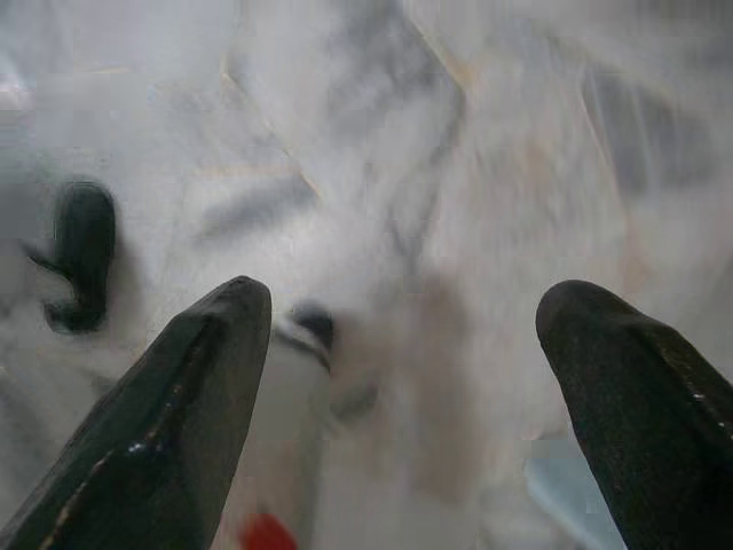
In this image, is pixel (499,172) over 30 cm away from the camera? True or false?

True.

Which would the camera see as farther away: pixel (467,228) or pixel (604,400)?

pixel (467,228)

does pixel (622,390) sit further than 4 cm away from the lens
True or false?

True.

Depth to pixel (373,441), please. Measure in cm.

64.4

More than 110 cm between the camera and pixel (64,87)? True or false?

False.

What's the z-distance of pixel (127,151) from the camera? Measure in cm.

59.4

